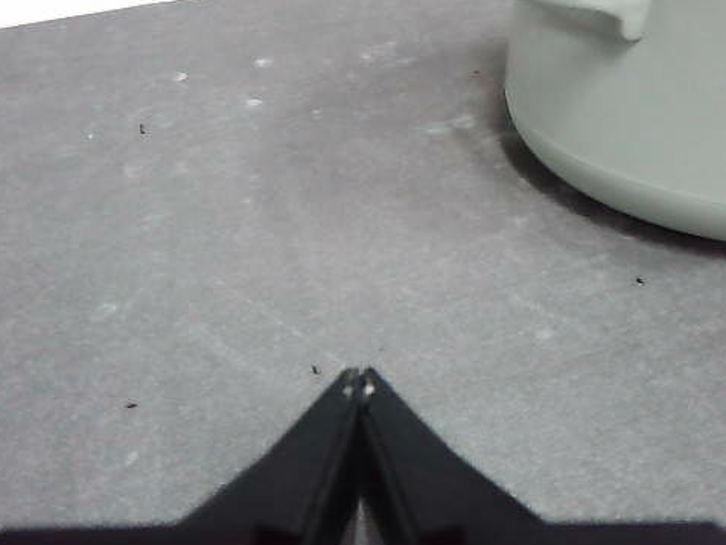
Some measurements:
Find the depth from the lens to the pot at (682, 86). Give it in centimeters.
26.8 centimeters
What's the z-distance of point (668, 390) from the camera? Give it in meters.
0.259 meters
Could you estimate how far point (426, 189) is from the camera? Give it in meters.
0.379 meters
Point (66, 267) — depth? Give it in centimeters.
34.5 centimeters
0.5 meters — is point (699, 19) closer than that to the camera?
Yes
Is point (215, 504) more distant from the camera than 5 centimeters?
Yes
